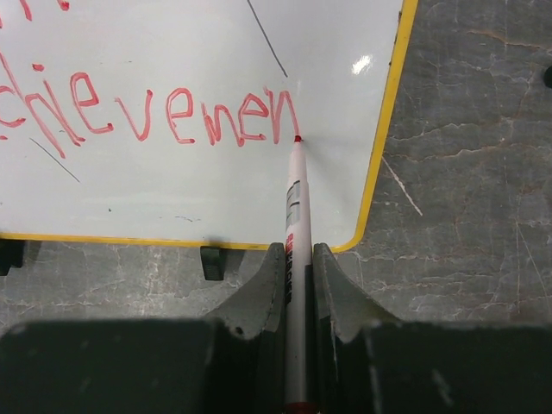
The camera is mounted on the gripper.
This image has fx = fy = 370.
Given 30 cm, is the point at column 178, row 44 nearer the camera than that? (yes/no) yes
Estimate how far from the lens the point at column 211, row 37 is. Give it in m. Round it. about 0.16 m
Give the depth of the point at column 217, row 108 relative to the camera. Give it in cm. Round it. about 18 cm
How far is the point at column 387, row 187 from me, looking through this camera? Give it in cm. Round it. about 28 cm
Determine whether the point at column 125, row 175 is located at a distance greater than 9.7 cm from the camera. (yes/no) yes
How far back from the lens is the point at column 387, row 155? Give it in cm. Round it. about 28 cm
